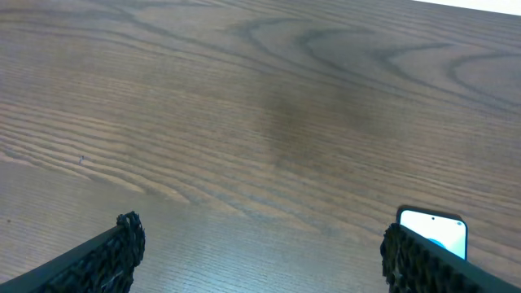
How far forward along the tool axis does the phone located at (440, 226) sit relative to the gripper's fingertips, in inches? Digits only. 6.2
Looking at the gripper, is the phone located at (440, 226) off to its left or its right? right
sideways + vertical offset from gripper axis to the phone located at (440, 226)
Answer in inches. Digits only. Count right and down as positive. 8.0, 5.5
